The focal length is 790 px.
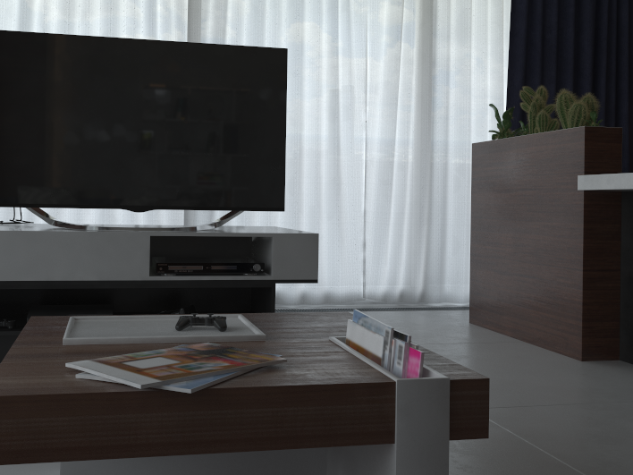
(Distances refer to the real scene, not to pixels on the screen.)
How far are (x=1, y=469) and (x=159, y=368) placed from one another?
0.80 metres

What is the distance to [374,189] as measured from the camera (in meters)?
4.92

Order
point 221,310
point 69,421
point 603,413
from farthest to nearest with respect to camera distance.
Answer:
point 221,310, point 603,413, point 69,421

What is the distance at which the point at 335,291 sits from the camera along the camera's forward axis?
4851 millimetres

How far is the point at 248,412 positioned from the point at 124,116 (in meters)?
2.21

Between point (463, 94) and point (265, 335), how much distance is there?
360cm

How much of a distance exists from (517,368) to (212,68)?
173 centimetres

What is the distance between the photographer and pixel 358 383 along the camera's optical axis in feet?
4.21

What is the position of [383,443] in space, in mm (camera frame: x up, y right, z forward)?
(-330, 107, 1297)

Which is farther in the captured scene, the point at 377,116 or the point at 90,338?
the point at 377,116

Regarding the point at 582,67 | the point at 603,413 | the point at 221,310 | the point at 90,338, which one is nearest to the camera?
the point at 90,338

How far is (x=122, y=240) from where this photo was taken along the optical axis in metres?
3.02

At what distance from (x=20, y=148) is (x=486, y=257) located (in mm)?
2327

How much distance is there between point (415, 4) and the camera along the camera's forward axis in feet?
16.1

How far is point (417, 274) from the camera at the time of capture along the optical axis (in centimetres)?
496

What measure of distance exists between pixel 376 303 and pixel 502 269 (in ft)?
3.97

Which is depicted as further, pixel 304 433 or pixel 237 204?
pixel 237 204

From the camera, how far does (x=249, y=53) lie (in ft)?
10.9

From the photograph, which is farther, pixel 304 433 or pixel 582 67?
pixel 582 67

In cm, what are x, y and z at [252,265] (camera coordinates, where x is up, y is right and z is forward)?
(-11, -26, 316)

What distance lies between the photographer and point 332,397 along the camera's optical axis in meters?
1.27

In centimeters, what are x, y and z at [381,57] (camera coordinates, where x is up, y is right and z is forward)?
(113, 41, 490)

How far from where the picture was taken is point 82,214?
4460 mm
